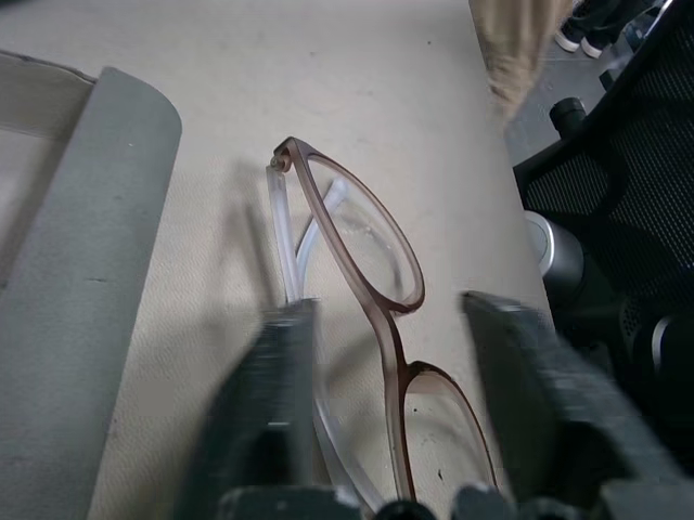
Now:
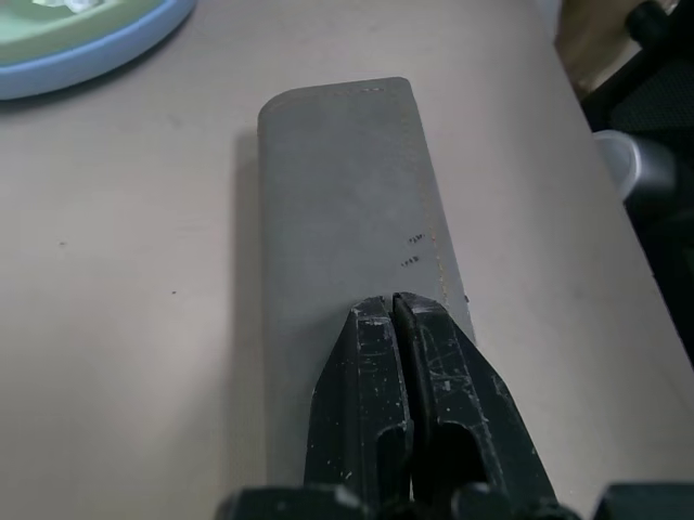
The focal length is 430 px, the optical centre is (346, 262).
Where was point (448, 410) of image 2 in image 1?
on the gripper
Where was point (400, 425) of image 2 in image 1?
on the gripper
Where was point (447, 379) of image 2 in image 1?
on the gripper
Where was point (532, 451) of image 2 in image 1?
on the gripper
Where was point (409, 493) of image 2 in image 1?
on the gripper
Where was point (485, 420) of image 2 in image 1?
on the gripper
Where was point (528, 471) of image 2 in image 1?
on the gripper
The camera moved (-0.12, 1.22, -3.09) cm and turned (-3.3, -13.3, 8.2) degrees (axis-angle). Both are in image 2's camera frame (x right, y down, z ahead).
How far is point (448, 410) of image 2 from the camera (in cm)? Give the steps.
Same point in image 1: it moves with the camera, so can't triangulate
Estimated depth ≈ 6.0 cm
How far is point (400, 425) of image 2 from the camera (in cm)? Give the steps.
Same point in image 1: it moves with the camera, so can't triangulate
Estimated depth ≈ 5.9 cm
